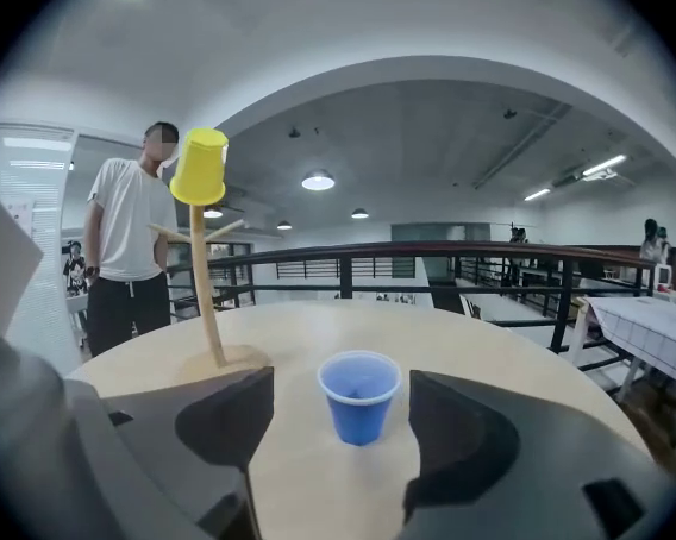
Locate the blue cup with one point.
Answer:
(358,396)

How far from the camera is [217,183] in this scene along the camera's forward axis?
0.20 metres

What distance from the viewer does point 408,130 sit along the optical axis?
2913 mm

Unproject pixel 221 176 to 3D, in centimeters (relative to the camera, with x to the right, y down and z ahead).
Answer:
(-15.1, -12.5, 20.1)

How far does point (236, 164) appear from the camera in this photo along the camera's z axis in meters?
3.42

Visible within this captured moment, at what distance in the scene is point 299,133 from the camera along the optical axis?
7.918 ft

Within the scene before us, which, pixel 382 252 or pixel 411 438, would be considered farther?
pixel 382 252

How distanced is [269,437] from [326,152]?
4.38 meters

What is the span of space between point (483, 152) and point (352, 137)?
10.420 feet

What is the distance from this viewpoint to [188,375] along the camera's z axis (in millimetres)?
210

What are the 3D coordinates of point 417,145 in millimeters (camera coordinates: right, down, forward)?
(1707, -2747, 3362)

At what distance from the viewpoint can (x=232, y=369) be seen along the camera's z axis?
24.0 cm

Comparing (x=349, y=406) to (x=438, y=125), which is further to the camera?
(x=438, y=125)

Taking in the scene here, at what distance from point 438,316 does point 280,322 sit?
0.47 metres

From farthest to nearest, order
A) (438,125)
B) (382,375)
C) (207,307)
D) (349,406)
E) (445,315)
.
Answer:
(438,125) > (445,315) > (207,307) > (382,375) > (349,406)

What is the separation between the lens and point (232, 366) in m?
0.25

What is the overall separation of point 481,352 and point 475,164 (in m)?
5.72

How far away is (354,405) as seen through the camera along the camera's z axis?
11.6cm
